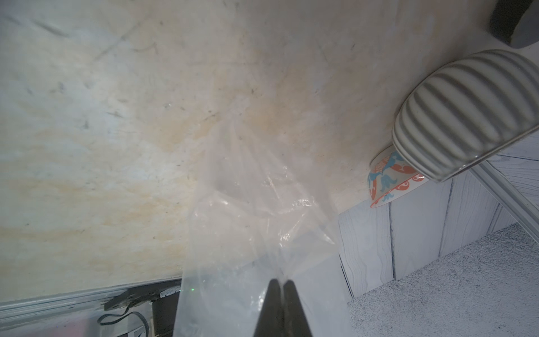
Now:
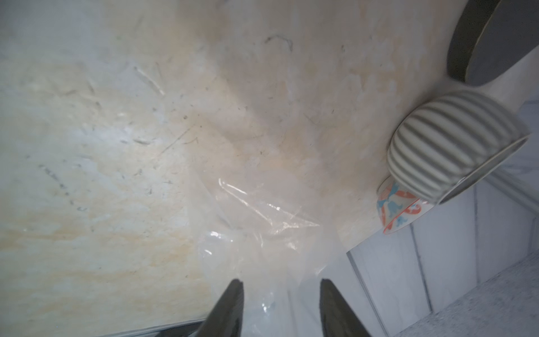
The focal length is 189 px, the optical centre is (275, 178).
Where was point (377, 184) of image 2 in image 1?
[373, 155]
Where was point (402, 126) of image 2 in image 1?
[421, 87]
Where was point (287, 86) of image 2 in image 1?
out of view
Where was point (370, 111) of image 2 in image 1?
[395, 58]
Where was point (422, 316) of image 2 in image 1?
[386, 281]
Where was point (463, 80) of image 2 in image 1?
[509, 35]
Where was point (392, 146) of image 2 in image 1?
[404, 110]
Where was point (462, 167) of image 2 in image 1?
[485, 142]
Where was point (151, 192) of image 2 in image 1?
[87, 126]
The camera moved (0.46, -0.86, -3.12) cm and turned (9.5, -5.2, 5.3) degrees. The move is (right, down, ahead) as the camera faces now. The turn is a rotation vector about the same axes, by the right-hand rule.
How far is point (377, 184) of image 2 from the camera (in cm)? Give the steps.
In image 1: (373, 155)
Lens distortion: small
Corrected for the turn = (373, 155) rotated by (-9.5, 5.2, -5.3) degrees = (393, 176)
Disparity in x = 393 - 377 = 16 px
Pixels from centre = 393 - 275 = 118 px
Depth = (focal length × move right - pixels from centre × move ahead) / disparity = (189 × 0.46 - 118 × (-3.12)) / 16 = (86.94 - (-368.16)) / 16 = 455.1 / 16 = 28.4 cm
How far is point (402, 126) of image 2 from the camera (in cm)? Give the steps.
In image 1: (421, 87)
Lens distortion: small, but non-square pixels can throw off triangulation
Estimated depth ≈ 19.1 cm
